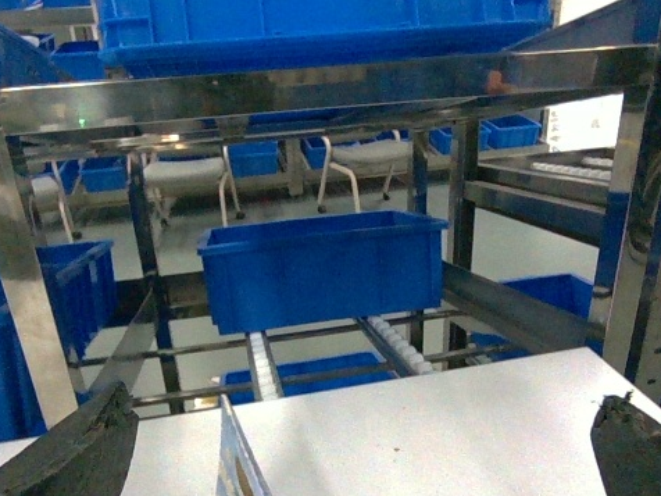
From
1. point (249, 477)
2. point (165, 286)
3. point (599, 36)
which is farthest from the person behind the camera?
point (165, 286)

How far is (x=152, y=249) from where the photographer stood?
123.9cm

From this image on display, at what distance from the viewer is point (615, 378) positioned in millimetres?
623

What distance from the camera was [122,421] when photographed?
9.1cm

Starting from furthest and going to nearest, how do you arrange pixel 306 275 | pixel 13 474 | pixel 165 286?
pixel 165 286 → pixel 306 275 → pixel 13 474

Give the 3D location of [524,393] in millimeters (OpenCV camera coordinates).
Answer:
(212, 160, 609)

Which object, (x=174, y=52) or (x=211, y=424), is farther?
(x=211, y=424)

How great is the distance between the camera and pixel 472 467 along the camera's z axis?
0.508 metres

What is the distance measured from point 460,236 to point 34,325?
1.026 metres

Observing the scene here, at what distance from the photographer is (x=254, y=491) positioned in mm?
308

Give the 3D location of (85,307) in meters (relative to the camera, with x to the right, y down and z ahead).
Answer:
(-0.443, 0.109, 0.990)

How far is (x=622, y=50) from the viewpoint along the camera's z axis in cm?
55.7

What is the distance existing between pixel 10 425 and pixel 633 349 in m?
0.791

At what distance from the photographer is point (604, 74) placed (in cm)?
56.1

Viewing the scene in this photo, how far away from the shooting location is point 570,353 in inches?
26.43

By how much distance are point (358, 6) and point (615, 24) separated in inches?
12.62

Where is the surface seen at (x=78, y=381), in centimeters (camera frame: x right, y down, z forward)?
(-26.7, 14.2, 57.7)

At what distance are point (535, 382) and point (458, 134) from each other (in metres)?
0.771

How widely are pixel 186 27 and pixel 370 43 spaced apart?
162mm

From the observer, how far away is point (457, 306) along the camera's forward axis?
115.4 cm

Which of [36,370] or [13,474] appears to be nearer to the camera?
[13,474]

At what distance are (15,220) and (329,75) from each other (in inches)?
12.23

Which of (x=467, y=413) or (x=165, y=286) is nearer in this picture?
(x=467, y=413)
